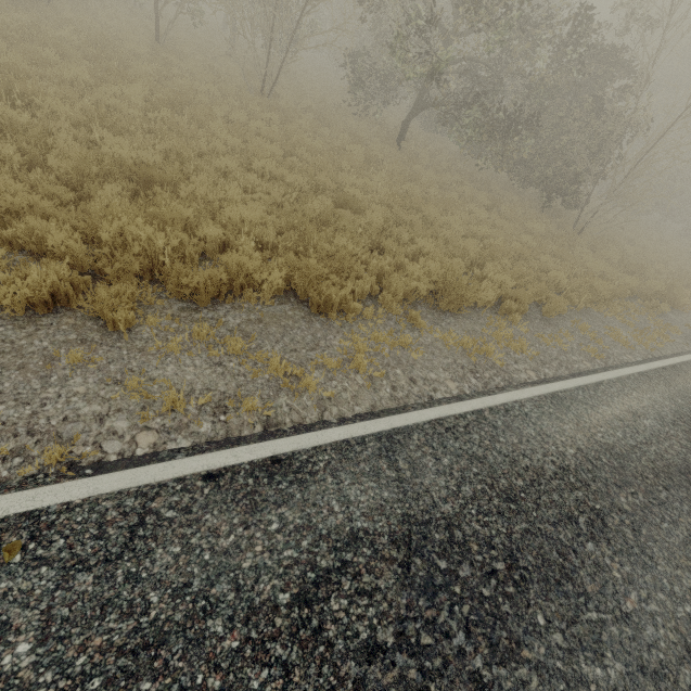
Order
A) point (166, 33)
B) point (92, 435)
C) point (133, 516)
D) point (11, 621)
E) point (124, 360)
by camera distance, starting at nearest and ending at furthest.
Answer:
point (11, 621), point (133, 516), point (92, 435), point (124, 360), point (166, 33)

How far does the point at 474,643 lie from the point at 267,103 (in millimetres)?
16118

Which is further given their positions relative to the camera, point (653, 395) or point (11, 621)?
point (653, 395)

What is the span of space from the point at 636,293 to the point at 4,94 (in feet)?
58.6

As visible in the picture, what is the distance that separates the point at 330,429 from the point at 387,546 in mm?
1248

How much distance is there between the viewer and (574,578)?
10.9ft

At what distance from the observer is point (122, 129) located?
23.8 feet

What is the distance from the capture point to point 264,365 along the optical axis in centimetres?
430

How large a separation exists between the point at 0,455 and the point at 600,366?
9.30 metres

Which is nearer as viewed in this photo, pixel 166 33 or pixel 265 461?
pixel 265 461

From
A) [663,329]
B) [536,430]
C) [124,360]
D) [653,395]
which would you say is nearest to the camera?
[124,360]

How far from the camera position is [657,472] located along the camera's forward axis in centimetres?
500

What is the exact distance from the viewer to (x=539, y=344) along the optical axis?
23.7ft

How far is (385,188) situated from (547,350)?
6.82 meters

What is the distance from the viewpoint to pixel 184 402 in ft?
11.4

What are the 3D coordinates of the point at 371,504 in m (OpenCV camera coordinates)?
(0.24, 1.49, 3.23)

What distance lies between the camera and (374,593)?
2694 mm

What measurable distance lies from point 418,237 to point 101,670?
8704 millimetres

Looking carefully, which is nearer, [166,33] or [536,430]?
[536,430]

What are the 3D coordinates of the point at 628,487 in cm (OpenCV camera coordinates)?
(371, 186, 456)

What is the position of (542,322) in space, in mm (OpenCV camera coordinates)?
(4574, -525, 8055)

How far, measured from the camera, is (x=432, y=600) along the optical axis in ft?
9.16

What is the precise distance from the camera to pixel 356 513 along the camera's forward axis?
3127 mm
